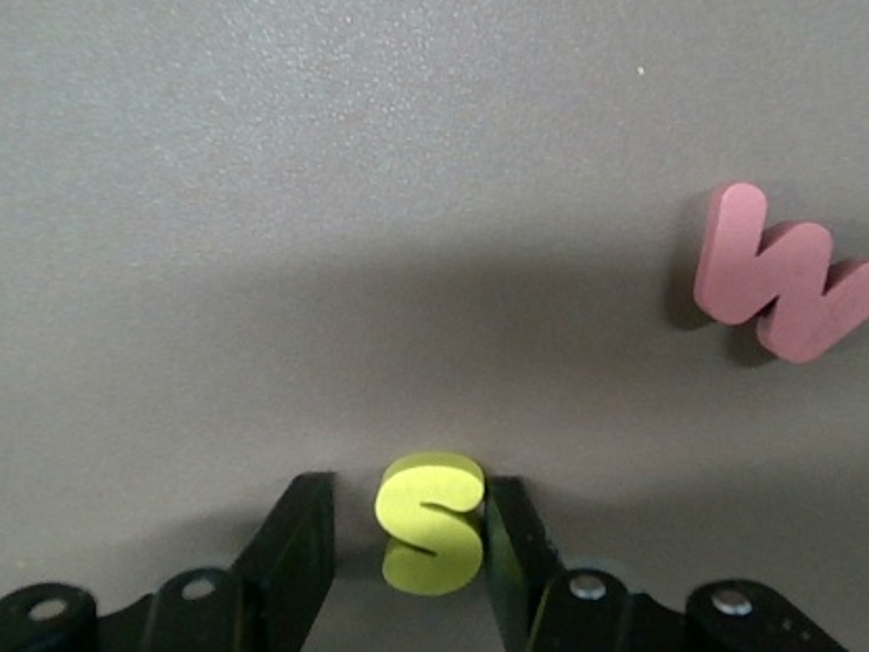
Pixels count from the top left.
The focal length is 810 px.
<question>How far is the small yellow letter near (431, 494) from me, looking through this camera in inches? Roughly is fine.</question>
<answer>6 in</answer>
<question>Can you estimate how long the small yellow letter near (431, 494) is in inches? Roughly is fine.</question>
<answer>1 in</answer>
